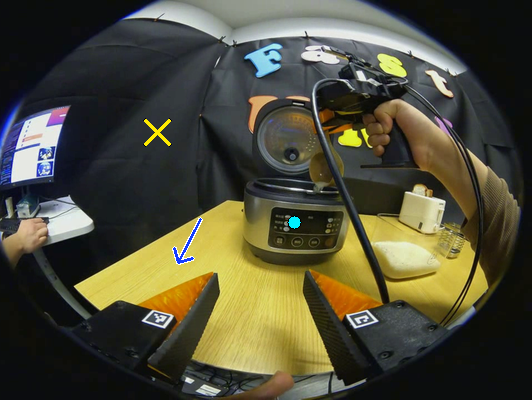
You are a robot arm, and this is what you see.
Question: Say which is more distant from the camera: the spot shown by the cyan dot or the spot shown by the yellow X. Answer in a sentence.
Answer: Out of the spot shown by the cyan dot and the spot shown by the yellow X, the one further from the camera is the spot shown by the yellow X.

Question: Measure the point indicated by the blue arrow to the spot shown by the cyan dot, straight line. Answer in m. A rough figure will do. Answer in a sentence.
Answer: The point indicated by the blue arrow and the spot shown by the cyan dot sit about 0.21m from each other.

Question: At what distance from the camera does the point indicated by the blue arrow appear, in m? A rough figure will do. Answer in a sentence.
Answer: From the viewpoint of this photo, the point indicated by the blue arrow is 0.26m away.

